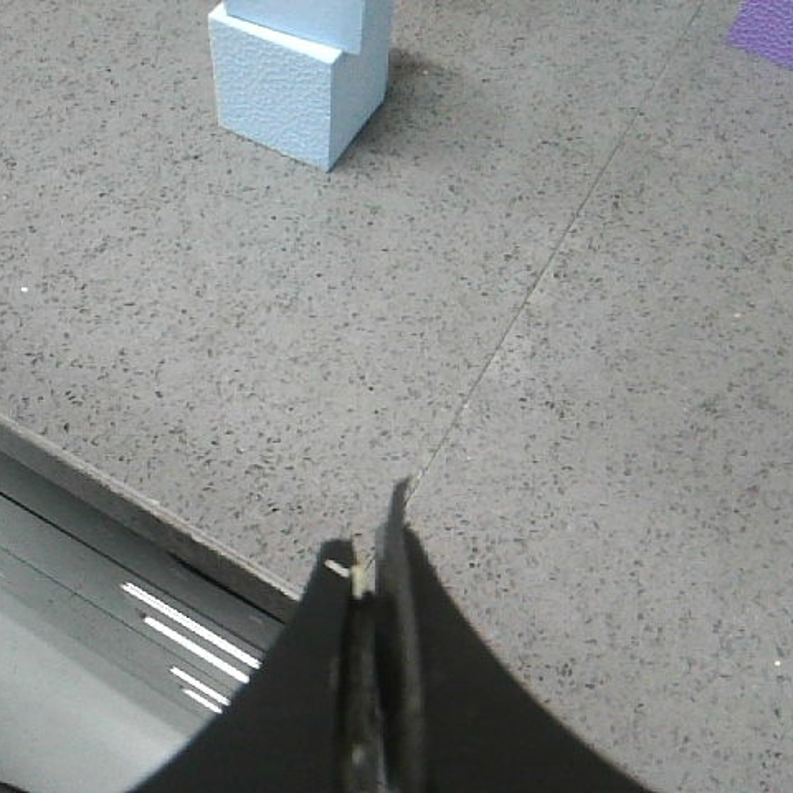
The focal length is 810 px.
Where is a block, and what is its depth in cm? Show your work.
Location: (298, 94)
Opposite edges: (217, 89), (386, 83)
Span in the image = √((386 − 217)² + (89 − 83)²) = 169 px
Actual span ≈ 8.0 cm
Depth = focal length × actual span / span in the image = 810 × 8.0 / 169 = 38.3 cm
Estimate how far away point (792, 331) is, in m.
0.349
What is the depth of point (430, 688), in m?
0.076
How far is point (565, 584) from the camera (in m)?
0.283
